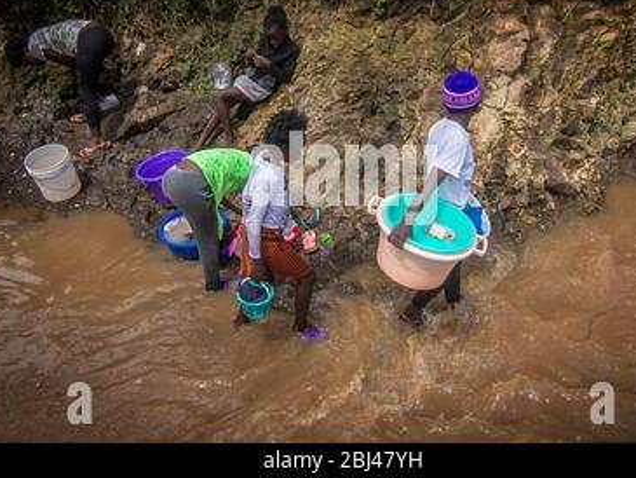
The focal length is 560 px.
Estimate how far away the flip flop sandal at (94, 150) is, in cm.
518.8
